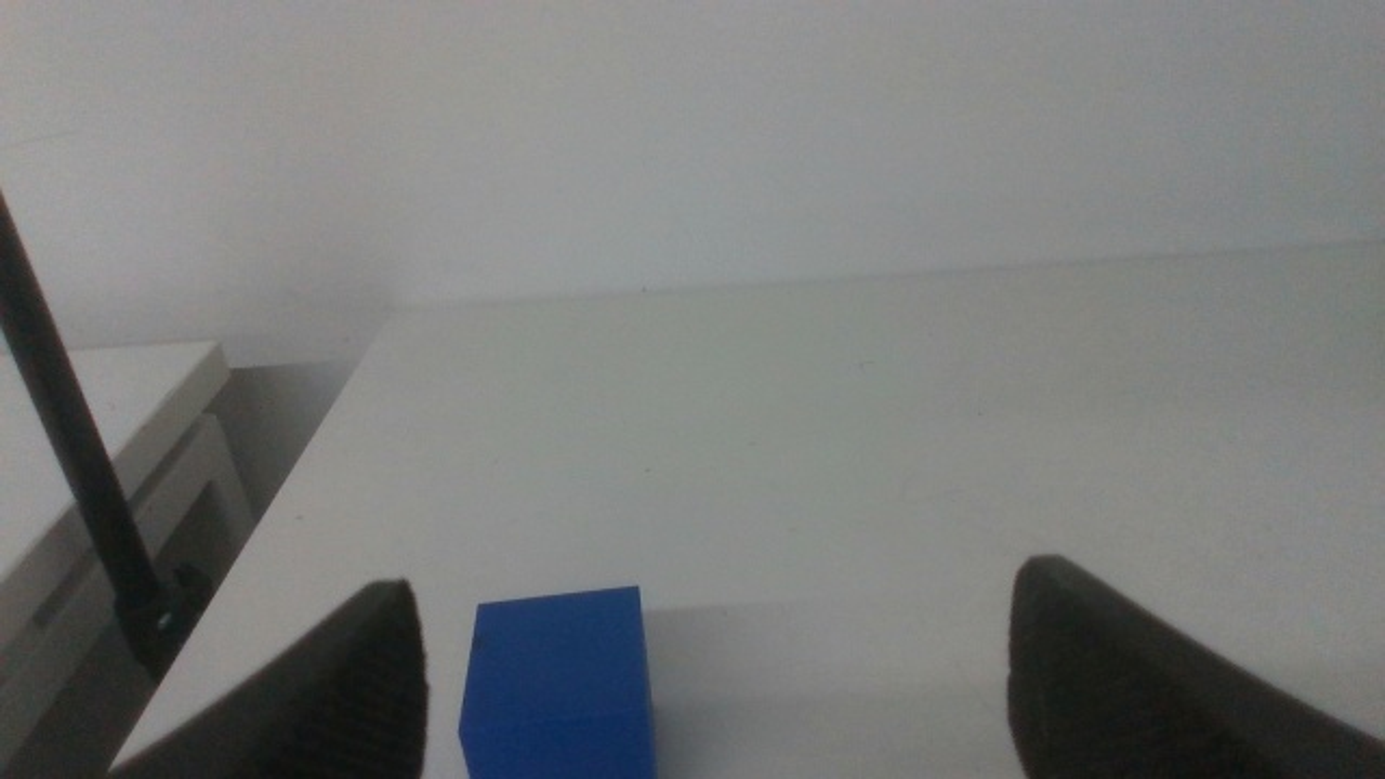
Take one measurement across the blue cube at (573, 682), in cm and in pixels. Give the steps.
Physical size ~ 5.2 cm
Edges: (466, 682), (648, 682)
Apparent size = 648 - 466 = 182 px
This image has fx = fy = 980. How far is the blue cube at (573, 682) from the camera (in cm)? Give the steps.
Distance from the camera = focal length * physical size / apparent size = 980 * 5.2 / 182 = 28.0 cm
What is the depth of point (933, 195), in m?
0.624
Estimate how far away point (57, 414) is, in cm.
45.0
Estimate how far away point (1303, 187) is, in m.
0.618
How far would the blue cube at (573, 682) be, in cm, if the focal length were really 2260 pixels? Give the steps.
Distance from the camera = focal length * physical size / apparent size = 2260 * 5.2 / 182 = 64.6 cm
